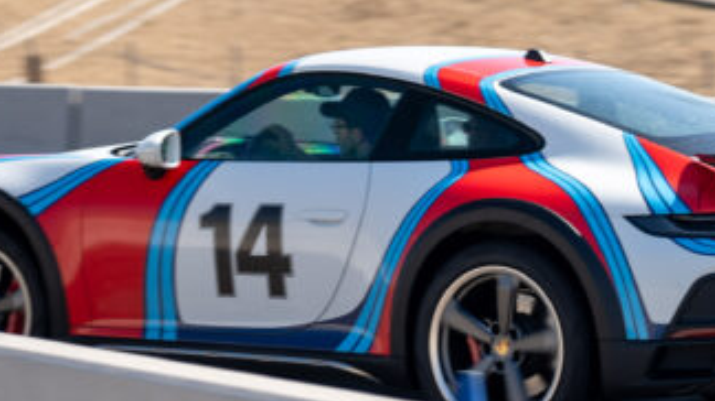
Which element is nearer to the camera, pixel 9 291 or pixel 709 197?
pixel 709 197

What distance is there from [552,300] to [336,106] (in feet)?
4.11

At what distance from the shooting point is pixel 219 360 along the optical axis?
7644mm

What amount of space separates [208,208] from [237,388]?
10.2 feet

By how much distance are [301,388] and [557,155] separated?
8.43 ft

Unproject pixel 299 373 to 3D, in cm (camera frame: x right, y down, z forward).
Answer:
(-23, 68, 780)

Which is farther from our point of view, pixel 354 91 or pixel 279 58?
pixel 279 58

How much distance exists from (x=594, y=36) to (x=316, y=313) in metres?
28.1

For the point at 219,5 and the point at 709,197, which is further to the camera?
the point at 219,5

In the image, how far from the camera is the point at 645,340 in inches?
240

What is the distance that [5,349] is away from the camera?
4.52 meters

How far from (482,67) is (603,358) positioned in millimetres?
1350

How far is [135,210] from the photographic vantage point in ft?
24.1

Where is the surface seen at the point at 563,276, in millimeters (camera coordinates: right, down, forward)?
(659, 244, 6298)

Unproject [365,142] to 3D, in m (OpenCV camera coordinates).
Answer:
(0.03, -0.21, 6.97)

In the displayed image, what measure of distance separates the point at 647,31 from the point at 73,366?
1198 inches

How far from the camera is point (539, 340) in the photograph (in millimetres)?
6410

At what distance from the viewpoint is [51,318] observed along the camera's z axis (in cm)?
752

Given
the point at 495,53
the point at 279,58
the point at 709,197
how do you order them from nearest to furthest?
the point at 709,197 → the point at 495,53 → the point at 279,58

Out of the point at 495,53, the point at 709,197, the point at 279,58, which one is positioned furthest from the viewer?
the point at 279,58

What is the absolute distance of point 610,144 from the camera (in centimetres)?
644

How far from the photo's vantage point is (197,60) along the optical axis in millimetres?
35343

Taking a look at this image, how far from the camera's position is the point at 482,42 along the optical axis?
3480 cm
